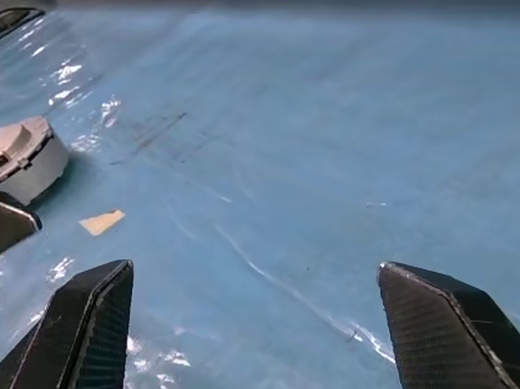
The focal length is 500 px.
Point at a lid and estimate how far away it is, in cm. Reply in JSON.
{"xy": [4, 145], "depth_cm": 37.4}
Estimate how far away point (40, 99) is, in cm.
55.5
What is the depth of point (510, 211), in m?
0.207
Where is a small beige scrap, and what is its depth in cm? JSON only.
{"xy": [102, 222], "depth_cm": 32.2}
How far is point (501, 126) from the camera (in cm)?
24.6
